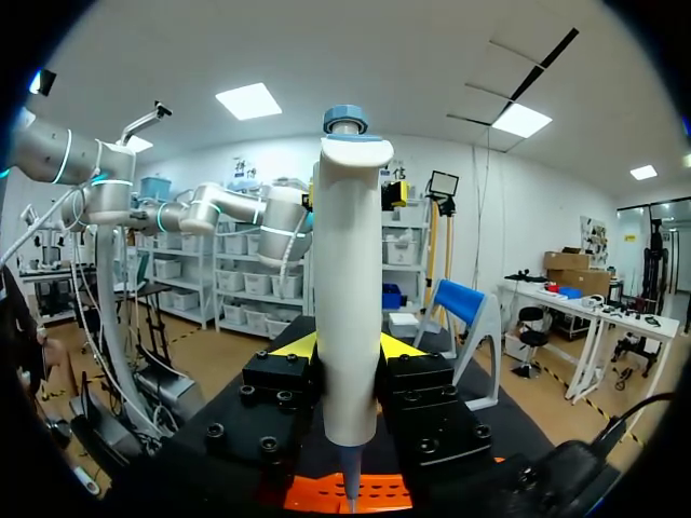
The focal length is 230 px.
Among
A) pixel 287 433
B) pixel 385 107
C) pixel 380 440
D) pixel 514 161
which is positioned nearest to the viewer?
pixel 287 433

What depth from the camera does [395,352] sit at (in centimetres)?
8.4

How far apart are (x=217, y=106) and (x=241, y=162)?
1.022 m

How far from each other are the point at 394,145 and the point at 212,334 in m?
3.278

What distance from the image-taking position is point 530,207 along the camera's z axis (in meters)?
2.559

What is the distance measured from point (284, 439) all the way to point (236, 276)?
2.603 metres

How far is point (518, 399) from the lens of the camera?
113.0 cm

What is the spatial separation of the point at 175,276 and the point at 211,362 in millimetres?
1739

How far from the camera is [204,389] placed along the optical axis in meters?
1.220

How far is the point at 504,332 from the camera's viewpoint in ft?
8.126

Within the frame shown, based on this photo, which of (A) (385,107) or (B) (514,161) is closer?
(A) (385,107)

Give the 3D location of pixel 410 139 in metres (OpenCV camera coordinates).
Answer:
(0.796, -1.485, 2.677)

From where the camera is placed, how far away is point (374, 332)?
0.081m

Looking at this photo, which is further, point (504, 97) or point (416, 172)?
point (416, 172)

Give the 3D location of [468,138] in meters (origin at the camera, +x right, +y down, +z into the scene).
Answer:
(1.577, -1.524, 2.489)

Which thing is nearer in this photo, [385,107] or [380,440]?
[380,440]

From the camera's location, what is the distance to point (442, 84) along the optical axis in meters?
1.557

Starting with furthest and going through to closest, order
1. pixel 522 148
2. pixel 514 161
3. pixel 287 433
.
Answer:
pixel 514 161 → pixel 522 148 → pixel 287 433

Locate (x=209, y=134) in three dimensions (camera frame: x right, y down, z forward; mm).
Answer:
(-2028, -1704, 2510)

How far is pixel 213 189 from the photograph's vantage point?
0.681 m

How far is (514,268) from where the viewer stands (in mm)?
2591

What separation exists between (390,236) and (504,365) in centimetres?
183.1

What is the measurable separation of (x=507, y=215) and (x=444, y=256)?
1.190 meters
